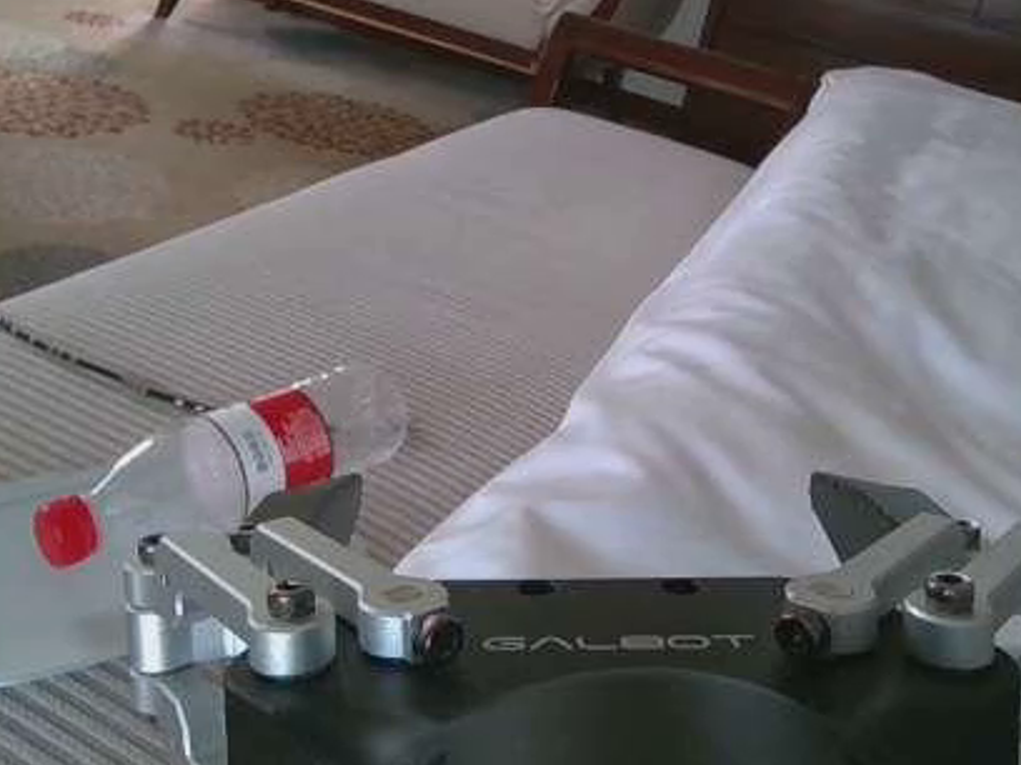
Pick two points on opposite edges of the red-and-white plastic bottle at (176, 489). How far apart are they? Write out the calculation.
Actual size ≈ 22.1 cm
Endpoints: (41, 549), (399, 392)
Apparent size = √((399 - 41)² + (549 - 392)²) = 391 px
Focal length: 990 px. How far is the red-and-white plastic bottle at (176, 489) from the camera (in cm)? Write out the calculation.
Distance = focal length · actual size / apparent size = 990 · 22.1 / 391 = 56.0 cm
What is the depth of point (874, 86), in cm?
143.7
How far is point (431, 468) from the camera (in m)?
0.65
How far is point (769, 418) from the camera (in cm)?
43.1
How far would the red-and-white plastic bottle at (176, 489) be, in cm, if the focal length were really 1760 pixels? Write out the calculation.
Distance = focal length · actual size / apparent size = 1760 · 22.1 / 391 = 99.5 cm
